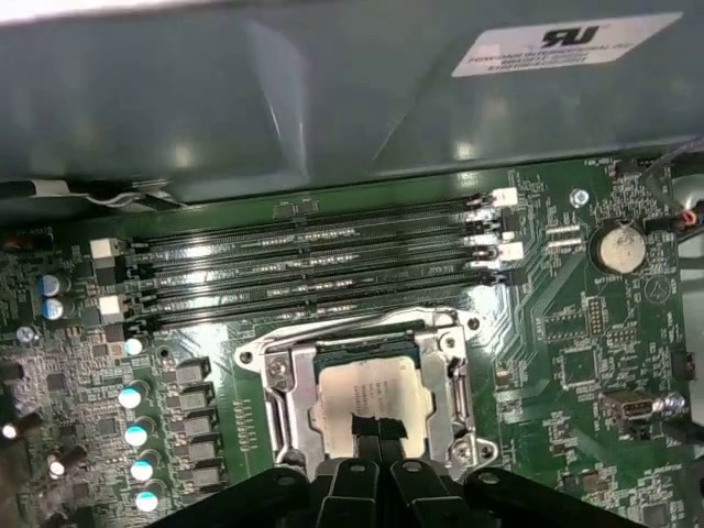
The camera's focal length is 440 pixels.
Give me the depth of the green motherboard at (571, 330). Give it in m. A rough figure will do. 0.19m
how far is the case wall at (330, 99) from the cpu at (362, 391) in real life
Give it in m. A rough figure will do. 0.12m
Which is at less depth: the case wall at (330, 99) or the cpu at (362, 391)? the case wall
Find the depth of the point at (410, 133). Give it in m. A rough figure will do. 0.11m
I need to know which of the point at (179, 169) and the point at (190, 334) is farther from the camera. the point at (190, 334)
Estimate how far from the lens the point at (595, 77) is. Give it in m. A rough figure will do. 0.09m
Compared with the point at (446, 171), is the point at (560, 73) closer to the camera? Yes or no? yes
